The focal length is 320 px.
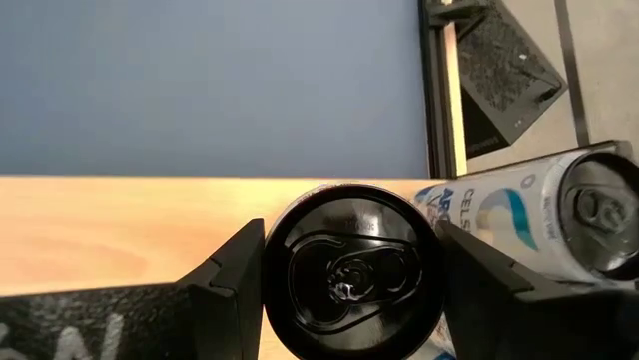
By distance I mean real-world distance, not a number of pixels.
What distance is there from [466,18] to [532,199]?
0.983 feet

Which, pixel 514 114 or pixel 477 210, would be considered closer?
pixel 477 210

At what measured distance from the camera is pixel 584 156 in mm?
134

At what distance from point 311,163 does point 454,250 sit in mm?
241

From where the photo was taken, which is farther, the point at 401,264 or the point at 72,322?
the point at 401,264

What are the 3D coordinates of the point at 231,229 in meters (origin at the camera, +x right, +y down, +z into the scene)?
(-0.070, 0.036, 0.245)

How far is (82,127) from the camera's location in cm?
27.5

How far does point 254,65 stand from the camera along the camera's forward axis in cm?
32.0

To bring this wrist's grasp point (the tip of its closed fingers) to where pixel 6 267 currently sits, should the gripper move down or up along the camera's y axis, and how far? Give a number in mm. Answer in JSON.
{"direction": "down", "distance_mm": 37}

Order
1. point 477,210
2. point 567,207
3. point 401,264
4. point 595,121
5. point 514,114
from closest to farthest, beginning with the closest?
point 401,264 → point 567,207 → point 477,210 → point 514,114 → point 595,121

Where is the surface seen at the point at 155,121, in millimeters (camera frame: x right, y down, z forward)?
(-152, -55, 290)

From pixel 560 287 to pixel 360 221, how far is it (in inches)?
2.03

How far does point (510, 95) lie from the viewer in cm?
70.4

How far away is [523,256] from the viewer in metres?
0.15

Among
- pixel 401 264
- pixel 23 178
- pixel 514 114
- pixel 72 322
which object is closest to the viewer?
pixel 72 322

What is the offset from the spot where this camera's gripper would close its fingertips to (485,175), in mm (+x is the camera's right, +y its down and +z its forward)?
(81, -22, 72)

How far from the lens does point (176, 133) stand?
293mm

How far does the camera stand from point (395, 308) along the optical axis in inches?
3.77

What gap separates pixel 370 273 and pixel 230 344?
4.7 cm

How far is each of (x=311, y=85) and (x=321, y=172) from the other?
3.60 inches

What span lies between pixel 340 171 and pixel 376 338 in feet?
0.77

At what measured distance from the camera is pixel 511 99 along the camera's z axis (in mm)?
703

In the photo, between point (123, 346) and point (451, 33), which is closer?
point (123, 346)

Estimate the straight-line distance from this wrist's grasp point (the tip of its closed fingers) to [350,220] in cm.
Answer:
1.1

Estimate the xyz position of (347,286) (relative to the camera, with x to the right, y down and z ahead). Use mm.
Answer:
(7, 31, 96)

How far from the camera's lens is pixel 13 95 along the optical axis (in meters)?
0.27

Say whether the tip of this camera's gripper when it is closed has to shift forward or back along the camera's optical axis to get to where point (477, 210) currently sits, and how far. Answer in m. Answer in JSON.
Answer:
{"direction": "forward", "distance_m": 0.066}
